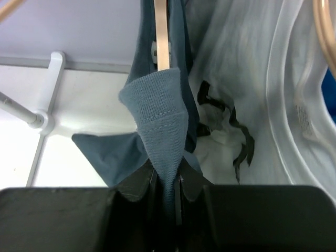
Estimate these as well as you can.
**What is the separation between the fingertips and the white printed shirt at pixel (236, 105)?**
15 centimetres in a straight line.

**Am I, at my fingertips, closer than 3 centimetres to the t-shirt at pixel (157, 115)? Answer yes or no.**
No

